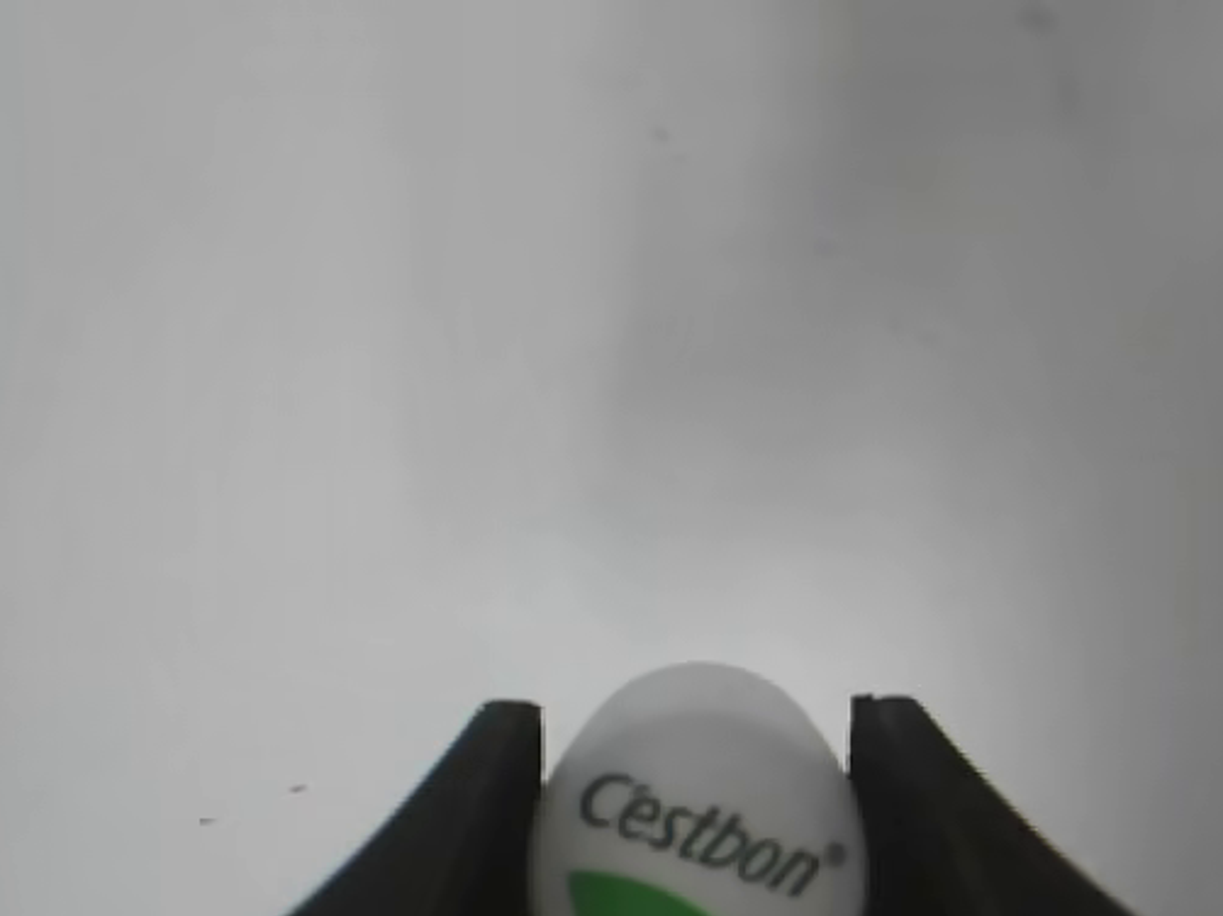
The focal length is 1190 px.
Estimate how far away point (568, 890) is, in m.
0.108
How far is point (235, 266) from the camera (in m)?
0.189
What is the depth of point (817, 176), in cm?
17.4
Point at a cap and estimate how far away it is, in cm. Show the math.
Location: (700, 885)
Endpoints: (532, 857), (863, 857)
Span in pixels = 863 - 532 = 331 px
Actual span ≈ 3.0 cm
Distance from the camera = focal length × actual span / span in pixels = 1190 × 3.0 / 331 = 10.8 cm
